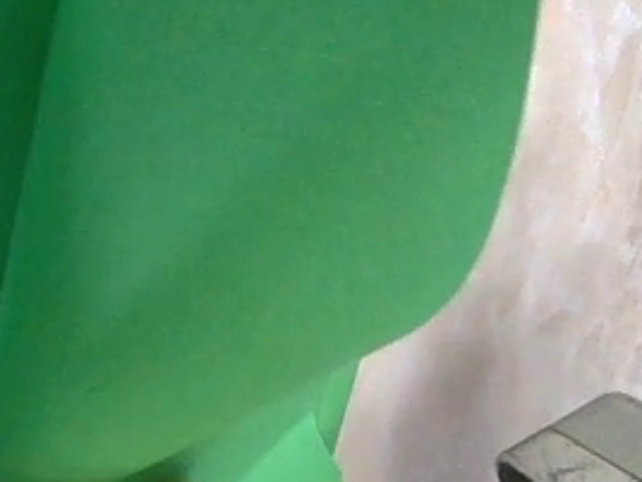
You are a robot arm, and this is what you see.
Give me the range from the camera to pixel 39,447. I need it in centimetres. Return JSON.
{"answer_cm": 6.8}
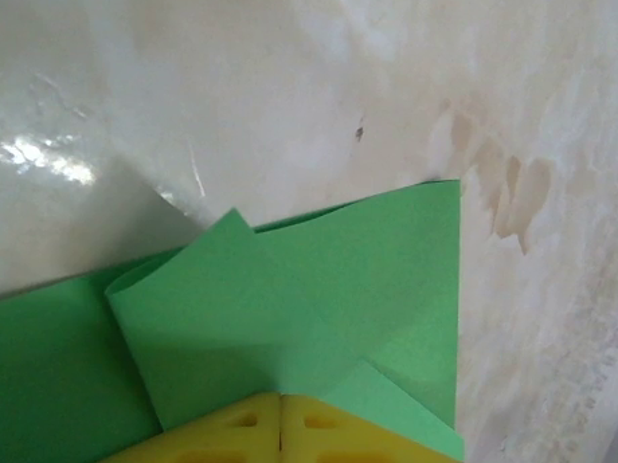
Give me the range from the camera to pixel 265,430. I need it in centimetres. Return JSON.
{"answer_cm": 7.6}
